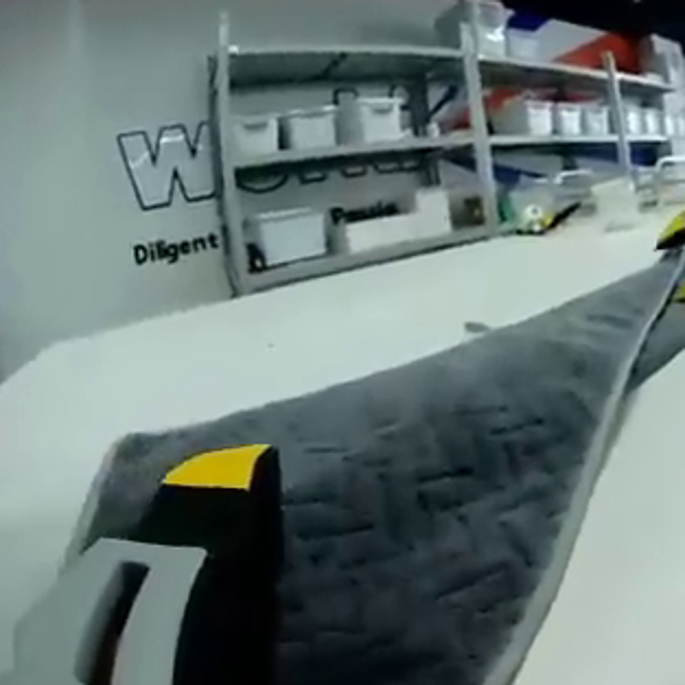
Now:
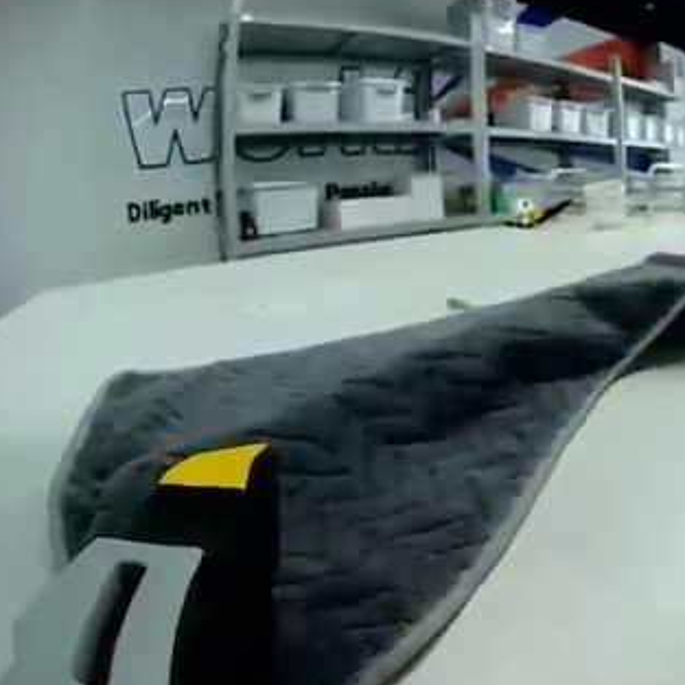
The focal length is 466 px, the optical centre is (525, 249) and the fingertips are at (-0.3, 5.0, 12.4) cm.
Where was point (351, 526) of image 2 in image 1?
[385, 589]
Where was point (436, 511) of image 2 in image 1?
[473, 562]
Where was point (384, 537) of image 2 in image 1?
[422, 598]
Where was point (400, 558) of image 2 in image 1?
[445, 620]
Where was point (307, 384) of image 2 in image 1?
[322, 432]
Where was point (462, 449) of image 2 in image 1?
[490, 489]
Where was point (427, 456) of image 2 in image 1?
[455, 499]
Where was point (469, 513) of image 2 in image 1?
[508, 560]
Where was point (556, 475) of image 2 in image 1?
[593, 507]
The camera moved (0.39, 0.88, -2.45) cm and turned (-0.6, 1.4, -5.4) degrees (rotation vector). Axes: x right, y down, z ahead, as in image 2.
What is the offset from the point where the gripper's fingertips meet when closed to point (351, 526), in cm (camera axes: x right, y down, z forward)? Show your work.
In image 1: (385, 589)
Lens distortion: too large to triangulate
Depth: about 13.7 cm
Right of the camera: about -6.3 cm
Down from the camera: about 9.9 cm
Offset = (right, down, depth) - fingertips = (-6.3, 9.9, 13.7) - (-0.3, 5.0, 12.4) = (-6.0, 4.9, 1.3) cm
Between the fingers? no
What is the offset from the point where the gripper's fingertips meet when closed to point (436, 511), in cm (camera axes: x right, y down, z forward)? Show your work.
In image 1: (473, 562)
Lens distortion: too large to triangulate
Depth: about 15.2 cm
Right of the camera: about -3.3 cm
Down from the camera: about 9.8 cm
Offset = (right, down, depth) - fingertips = (-3.3, 9.8, 15.2) - (-0.3, 5.0, 12.4) = (-3.0, 4.8, 2.8) cm
Between the fingers? no
